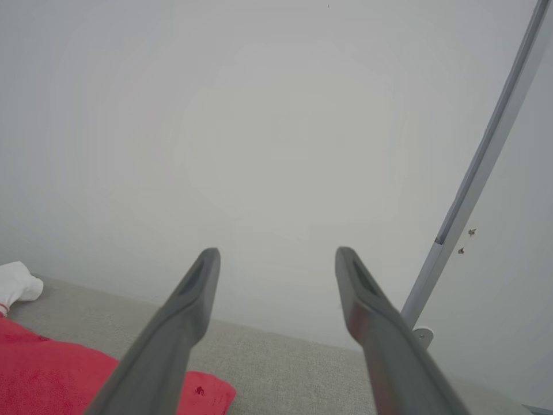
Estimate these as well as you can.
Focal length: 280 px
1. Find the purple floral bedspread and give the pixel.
Purple floral bedspread not found
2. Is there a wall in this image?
Yes
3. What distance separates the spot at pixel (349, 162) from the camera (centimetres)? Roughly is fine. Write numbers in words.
Forty-three centimetres
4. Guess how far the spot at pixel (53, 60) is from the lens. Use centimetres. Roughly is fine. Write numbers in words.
Thirty-nine centimetres
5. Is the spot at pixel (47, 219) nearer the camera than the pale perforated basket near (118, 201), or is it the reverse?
Not in this picture
